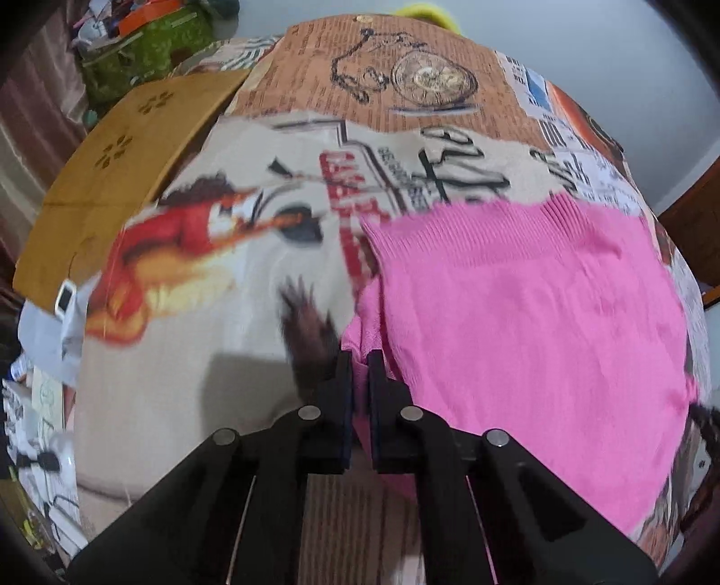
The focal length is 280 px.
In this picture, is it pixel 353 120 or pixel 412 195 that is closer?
pixel 412 195

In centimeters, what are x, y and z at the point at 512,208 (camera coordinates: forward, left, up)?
(17.5, -11.1, 6.0)

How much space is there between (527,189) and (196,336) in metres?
0.270

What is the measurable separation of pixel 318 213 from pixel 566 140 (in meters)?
0.368

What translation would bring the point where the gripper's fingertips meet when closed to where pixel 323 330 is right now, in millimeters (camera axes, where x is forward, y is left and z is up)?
(6, 19, 15)

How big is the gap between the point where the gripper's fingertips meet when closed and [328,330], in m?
0.023

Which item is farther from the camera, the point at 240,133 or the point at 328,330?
the point at 240,133

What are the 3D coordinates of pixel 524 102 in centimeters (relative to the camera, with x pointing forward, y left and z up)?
(32.3, -27.1, 31.3)

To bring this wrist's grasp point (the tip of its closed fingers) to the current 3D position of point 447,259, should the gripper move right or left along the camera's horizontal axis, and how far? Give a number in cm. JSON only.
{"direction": "right", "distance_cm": 4.8}

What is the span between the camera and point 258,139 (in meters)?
0.240

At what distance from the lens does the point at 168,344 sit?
12.0 centimetres

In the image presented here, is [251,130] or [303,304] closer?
[303,304]

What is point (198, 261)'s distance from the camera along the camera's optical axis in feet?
0.457

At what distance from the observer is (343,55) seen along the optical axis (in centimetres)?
32.1

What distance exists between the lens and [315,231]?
16.5 centimetres

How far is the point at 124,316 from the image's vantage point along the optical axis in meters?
0.120

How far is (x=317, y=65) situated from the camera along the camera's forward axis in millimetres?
303

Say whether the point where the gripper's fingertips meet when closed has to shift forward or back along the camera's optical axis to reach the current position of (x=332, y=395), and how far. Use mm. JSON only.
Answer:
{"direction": "back", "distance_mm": 45}

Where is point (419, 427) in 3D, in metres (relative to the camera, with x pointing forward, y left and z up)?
(0.069, -0.016, -0.038)

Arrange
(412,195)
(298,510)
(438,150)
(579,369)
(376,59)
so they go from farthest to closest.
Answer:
1. (376,59)
2. (438,150)
3. (412,195)
4. (579,369)
5. (298,510)

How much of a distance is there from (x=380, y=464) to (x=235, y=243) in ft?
0.454

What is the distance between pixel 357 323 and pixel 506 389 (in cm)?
7.9

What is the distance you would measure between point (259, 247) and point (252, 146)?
156 mm

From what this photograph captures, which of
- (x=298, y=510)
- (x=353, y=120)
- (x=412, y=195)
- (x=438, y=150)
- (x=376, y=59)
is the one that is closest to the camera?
(x=298, y=510)

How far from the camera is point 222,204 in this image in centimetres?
17.7

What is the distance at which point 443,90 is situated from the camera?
31.3 cm

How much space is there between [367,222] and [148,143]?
0.380 m
